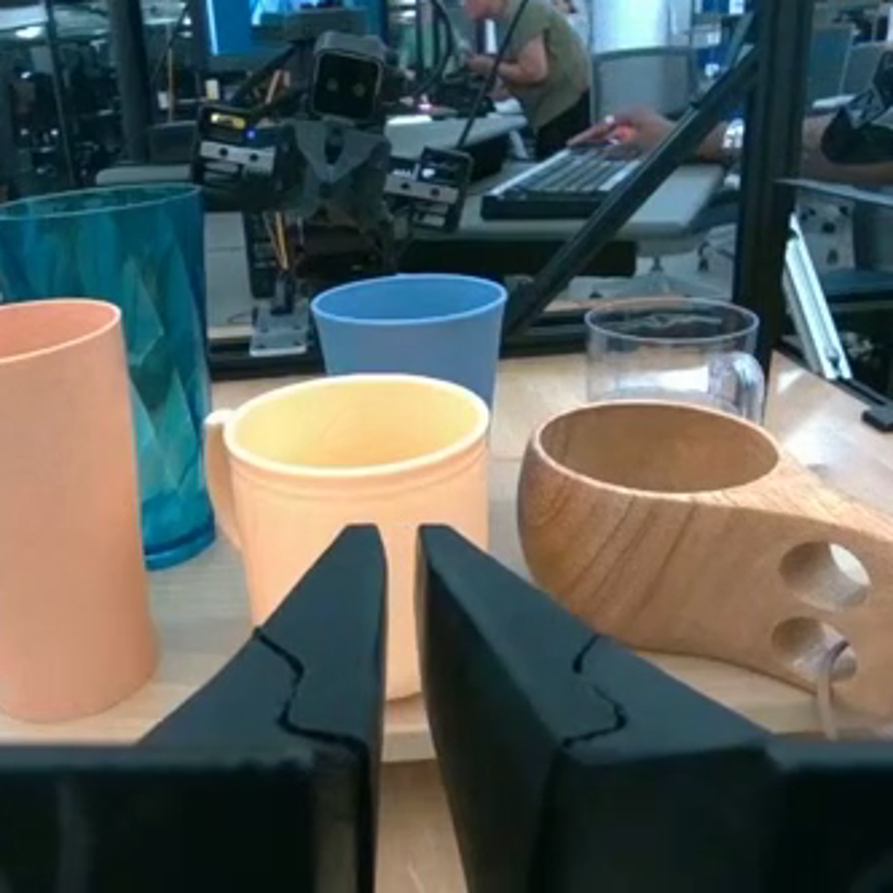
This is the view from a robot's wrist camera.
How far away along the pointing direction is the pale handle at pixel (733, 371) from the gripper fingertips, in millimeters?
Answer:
233
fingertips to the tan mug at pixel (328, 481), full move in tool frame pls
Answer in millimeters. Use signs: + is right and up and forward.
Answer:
[-8, -42, 123]
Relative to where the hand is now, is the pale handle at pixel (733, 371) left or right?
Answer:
right
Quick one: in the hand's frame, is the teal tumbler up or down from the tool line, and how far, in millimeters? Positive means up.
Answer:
7
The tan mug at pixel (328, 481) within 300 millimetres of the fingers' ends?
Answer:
yep
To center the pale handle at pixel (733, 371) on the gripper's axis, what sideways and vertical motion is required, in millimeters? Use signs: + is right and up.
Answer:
[152, -44]
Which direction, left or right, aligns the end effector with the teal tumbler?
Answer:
left
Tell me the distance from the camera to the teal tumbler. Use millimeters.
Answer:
319
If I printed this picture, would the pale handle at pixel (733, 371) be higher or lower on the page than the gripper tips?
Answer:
higher
